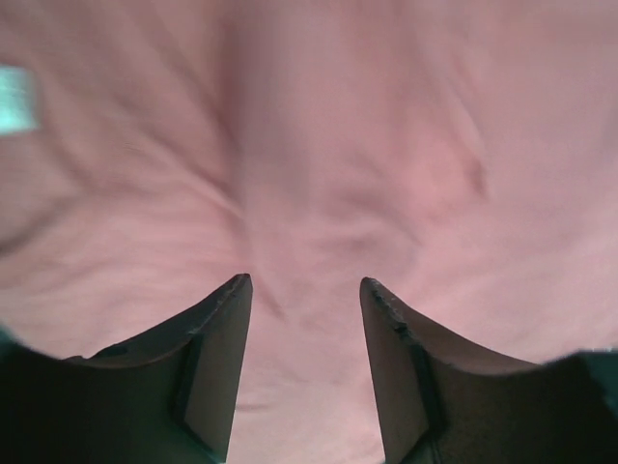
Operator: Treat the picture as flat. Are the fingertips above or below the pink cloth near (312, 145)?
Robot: The fingertips appear below the pink cloth near (312, 145) in the picture.
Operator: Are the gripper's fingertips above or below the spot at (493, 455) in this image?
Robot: In the image, the gripper's fingertips are above the spot at (493, 455).
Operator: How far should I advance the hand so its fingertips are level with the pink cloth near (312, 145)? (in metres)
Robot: About 0.093 metres, forward only.
